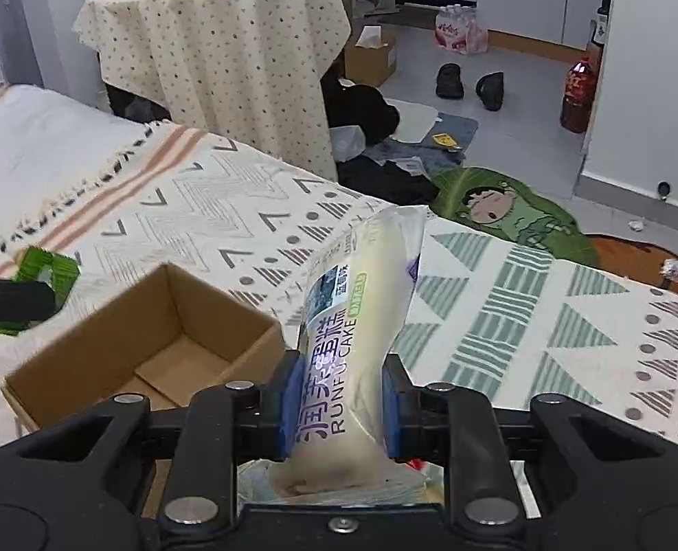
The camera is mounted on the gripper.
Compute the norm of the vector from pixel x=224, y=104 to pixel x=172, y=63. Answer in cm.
13.4 cm

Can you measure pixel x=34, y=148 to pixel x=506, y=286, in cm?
93.3 cm

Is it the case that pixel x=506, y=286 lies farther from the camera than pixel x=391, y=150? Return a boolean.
false

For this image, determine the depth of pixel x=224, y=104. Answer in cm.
94.4 cm

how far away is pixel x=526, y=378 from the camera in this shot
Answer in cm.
46.9 cm

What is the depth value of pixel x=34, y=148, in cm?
90.7 cm

